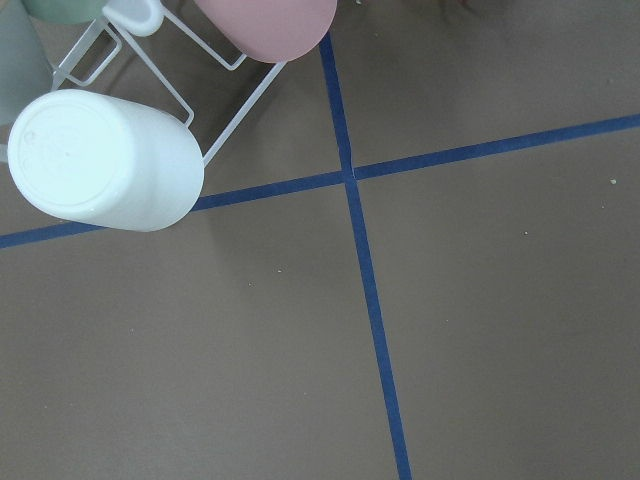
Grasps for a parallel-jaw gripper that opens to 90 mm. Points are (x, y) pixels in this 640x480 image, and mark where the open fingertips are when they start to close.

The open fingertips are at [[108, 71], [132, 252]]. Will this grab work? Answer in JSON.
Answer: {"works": true}

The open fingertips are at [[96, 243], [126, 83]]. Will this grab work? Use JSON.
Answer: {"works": true}

